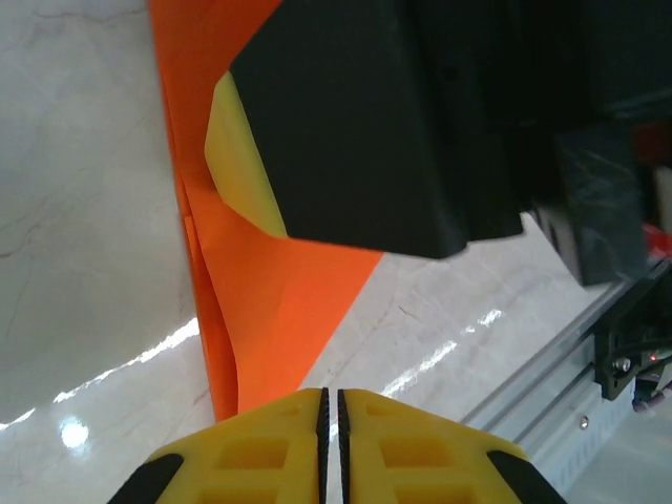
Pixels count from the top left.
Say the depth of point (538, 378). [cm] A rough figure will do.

Approximately 26 centimetres.

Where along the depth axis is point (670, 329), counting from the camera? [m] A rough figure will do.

I'd estimate 0.32 metres.

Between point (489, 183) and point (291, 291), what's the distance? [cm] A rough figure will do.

approx 8 centimetres

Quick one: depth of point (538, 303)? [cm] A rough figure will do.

24 centimetres from the camera.

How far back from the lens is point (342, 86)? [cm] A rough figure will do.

It's 7 centimetres away.

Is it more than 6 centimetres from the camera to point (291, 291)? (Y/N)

Y

